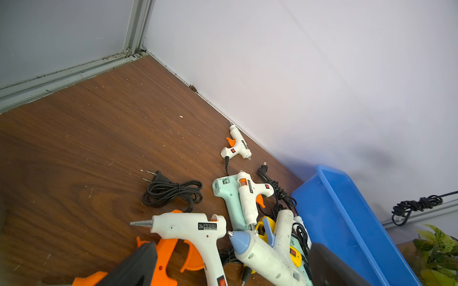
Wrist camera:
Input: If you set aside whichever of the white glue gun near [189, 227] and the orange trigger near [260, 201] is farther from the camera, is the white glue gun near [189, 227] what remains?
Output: yes
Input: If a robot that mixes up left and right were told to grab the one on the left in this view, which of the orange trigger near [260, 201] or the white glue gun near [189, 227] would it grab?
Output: the orange trigger
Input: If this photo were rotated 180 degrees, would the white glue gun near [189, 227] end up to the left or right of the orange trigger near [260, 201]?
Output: right
